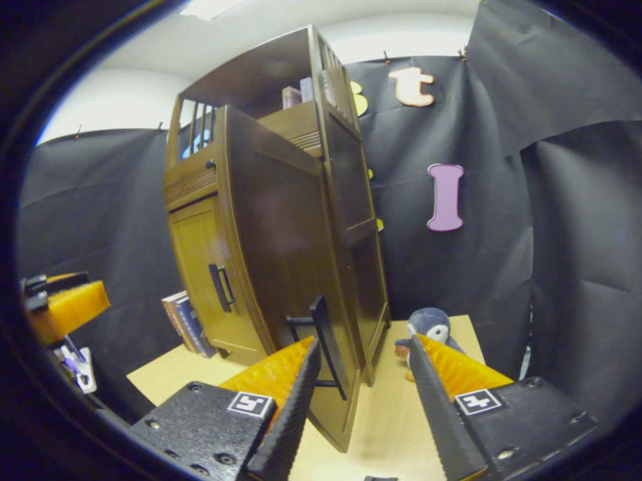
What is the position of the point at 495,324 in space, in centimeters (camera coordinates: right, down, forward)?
(73.4, 41.5, 72.3)

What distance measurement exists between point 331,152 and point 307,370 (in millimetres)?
416

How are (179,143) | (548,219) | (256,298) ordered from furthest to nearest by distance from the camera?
(179,143)
(548,219)
(256,298)

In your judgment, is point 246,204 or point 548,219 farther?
point 548,219

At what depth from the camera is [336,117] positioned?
0.46 metres

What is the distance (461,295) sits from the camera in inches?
31.79

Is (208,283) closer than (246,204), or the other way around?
(246,204)

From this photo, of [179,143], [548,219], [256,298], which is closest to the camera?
[256,298]

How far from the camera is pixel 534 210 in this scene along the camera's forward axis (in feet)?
1.80

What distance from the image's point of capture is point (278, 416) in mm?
63

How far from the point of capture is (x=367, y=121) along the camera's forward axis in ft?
2.77

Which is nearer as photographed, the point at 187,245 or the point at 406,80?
the point at 187,245

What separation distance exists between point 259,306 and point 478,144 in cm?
99.6

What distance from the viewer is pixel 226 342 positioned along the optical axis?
0.64m

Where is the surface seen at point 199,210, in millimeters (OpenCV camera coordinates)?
(-329, -92, 556)

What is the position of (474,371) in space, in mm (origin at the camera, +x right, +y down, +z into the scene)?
(71, 73, 76)

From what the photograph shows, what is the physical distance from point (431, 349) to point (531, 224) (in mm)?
909

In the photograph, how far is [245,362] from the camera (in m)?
0.68

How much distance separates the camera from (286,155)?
0.808 feet

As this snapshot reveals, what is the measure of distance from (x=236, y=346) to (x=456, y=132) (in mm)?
1192

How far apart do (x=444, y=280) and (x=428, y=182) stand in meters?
0.45

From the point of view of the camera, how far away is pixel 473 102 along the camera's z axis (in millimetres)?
671

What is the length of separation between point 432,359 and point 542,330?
2.825 ft
